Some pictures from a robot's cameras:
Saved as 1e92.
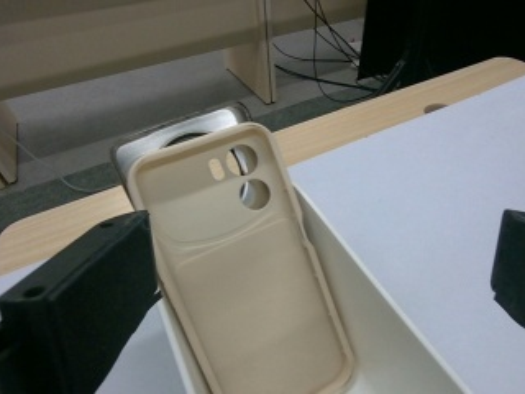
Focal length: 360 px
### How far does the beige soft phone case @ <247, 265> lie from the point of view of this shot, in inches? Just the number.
8.0

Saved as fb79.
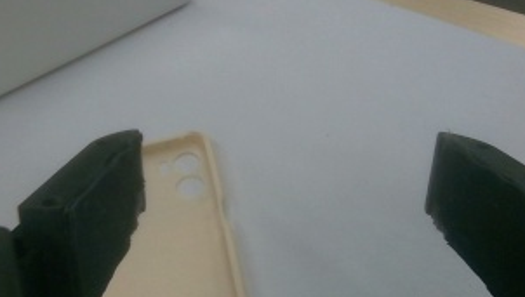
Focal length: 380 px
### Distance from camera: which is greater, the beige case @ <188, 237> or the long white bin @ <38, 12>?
long white bin

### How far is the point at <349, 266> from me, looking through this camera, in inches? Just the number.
8.0

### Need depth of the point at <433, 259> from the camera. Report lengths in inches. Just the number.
8.0

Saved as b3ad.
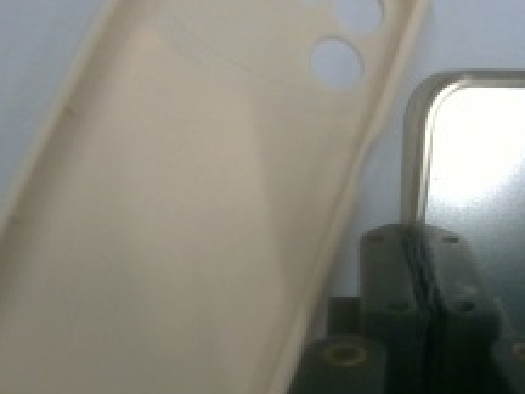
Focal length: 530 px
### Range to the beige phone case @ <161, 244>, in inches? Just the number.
6.1

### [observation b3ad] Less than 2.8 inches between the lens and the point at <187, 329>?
No

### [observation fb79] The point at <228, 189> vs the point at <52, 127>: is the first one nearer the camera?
Yes

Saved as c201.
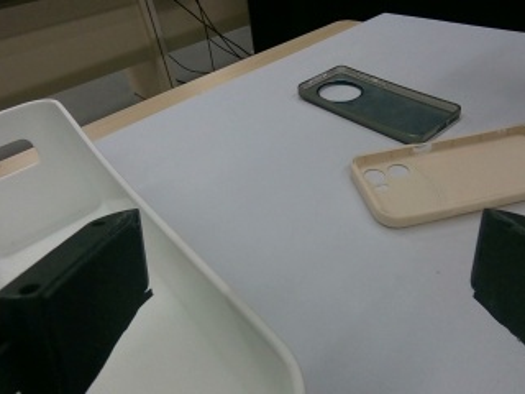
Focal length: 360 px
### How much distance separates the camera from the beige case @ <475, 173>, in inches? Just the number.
11.1

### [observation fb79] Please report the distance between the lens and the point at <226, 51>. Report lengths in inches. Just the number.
13.5

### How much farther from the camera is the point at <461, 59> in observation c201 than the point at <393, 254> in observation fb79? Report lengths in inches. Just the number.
9.3

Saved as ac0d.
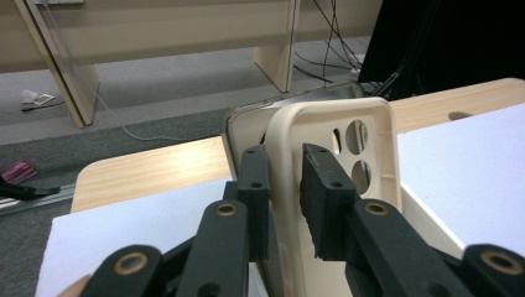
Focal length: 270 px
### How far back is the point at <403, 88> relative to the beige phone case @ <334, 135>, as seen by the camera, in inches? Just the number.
49.4

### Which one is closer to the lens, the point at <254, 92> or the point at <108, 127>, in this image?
point at <108, 127>

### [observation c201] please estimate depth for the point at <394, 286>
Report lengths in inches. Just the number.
8.4

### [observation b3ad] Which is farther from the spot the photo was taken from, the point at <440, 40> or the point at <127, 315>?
point at <440, 40>

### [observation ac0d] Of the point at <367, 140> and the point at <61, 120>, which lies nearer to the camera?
point at <367, 140>

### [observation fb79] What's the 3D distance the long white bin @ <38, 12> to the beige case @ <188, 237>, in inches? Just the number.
9.1

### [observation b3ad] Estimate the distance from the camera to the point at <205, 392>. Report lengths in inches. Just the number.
5.8

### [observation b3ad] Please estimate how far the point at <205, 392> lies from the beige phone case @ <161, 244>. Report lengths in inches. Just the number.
1.7

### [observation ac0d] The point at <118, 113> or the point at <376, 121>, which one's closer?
point at <376, 121>

